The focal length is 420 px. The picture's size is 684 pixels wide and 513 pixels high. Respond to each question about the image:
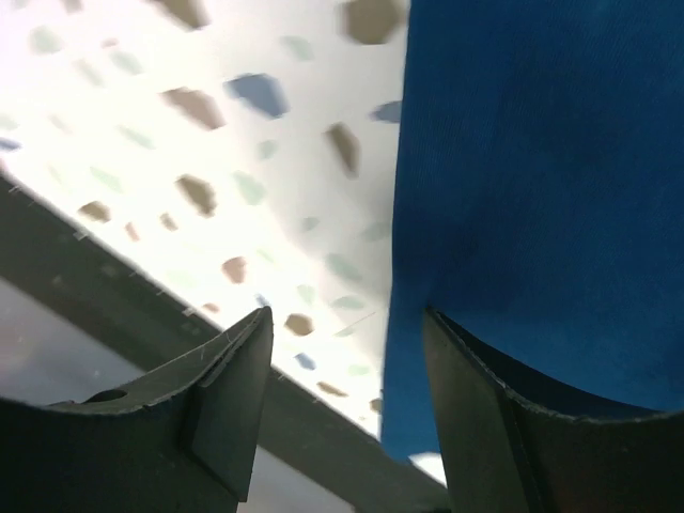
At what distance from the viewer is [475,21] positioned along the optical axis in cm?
9.4

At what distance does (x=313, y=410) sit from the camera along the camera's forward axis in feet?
0.867

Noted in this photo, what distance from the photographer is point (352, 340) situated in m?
0.199

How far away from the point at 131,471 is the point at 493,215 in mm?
108

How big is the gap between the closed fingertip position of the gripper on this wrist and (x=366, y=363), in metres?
0.069

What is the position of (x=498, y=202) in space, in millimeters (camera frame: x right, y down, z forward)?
(43, -17, 121)

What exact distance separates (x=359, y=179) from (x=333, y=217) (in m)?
0.021

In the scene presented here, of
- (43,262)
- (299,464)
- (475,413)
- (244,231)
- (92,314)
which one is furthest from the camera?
(299,464)

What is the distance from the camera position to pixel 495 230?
0.127 metres

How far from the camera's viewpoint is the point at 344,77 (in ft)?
0.376

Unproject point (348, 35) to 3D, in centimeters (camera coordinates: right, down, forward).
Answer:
(0.0, -5.8, 10.7)

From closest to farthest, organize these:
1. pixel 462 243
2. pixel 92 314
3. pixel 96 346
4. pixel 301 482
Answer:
pixel 462 243 → pixel 92 314 → pixel 96 346 → pixel 301 482

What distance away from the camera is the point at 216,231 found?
0.586 feet

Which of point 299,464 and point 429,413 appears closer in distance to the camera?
point 429,413

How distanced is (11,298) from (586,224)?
360 millimetres

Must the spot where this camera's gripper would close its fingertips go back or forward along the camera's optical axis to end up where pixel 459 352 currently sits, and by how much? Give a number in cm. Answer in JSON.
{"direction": "back", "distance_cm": 5.2}

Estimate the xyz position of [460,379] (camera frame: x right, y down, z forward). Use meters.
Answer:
(0.025, 0.027, 0.096)

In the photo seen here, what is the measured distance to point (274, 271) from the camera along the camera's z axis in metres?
0.184

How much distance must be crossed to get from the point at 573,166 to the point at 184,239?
0.157 meters

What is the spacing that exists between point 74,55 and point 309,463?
299 millimetres

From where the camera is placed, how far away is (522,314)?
0.466 feet

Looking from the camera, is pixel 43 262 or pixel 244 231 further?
pixel 43 262

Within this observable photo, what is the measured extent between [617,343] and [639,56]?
91 mm

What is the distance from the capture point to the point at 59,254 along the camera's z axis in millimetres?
234

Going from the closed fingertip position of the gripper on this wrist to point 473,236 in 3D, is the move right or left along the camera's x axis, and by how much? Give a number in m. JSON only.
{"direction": "right", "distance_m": 0.040}

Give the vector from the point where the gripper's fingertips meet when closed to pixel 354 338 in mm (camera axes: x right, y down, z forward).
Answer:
(3, 17, 49)

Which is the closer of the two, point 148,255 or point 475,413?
point 475,413
